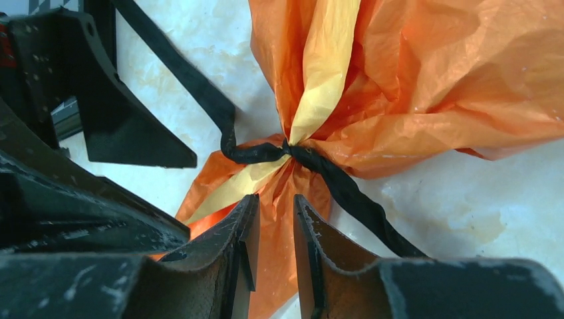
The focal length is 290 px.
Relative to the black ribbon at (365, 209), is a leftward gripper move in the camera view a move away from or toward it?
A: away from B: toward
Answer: A
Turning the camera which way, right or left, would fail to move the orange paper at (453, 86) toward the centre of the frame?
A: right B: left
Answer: B
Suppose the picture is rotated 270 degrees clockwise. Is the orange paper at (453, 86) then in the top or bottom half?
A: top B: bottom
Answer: A
